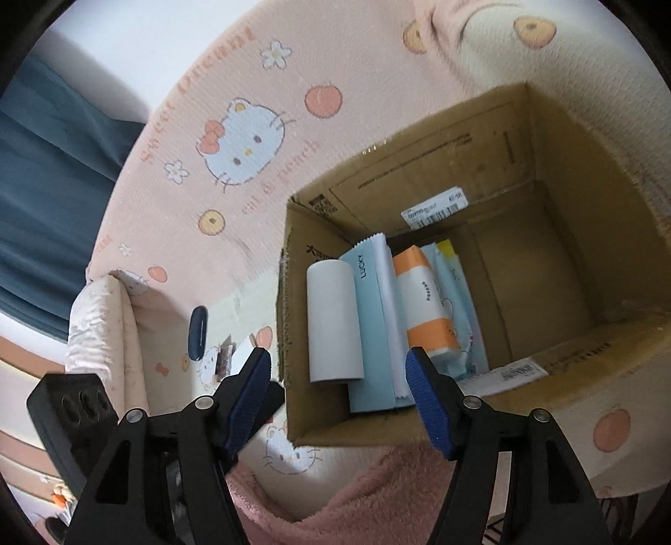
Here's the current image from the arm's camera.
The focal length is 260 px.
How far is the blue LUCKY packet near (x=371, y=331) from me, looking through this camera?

8.6 inches

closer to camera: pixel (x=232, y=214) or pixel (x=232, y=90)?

Pixel (x=232, y=90)

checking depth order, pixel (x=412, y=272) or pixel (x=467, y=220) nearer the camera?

Pixel (x=412, y=272)

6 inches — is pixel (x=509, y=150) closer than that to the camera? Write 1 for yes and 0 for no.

0

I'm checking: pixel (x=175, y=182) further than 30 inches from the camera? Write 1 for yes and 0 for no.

0

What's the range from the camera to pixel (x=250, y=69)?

12.5 inches

